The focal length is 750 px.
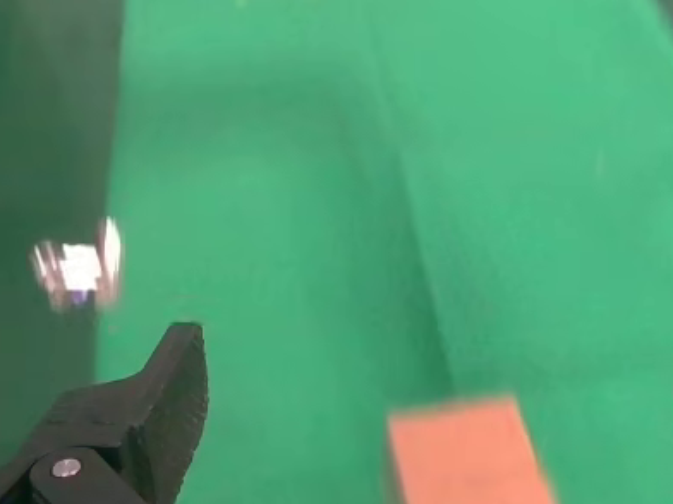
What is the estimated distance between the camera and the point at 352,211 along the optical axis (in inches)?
27.23

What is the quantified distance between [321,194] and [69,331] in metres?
0.251

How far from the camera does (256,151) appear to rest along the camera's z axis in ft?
2.468

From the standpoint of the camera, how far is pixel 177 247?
69.0 cm

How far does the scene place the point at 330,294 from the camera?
637mm

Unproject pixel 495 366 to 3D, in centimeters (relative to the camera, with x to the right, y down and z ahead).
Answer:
(12.5, 9.0, 57.4)

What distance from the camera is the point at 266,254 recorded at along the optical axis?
67.1 centimetres

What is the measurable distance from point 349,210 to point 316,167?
0.066 m

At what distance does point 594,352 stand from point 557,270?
3.46 inches

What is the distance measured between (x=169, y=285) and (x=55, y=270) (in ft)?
0.364

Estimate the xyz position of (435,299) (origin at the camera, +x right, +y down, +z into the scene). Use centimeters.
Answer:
(8.3, 4.0, 61.9)

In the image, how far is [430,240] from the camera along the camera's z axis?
660 mm

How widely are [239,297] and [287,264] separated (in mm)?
51

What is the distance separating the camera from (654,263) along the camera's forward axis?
2.012 ft

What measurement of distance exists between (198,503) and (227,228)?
0.846ft

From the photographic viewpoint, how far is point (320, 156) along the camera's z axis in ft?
2.419

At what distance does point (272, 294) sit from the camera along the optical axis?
644mm

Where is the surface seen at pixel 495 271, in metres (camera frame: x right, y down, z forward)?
(0.136, 0.017, 0.629)
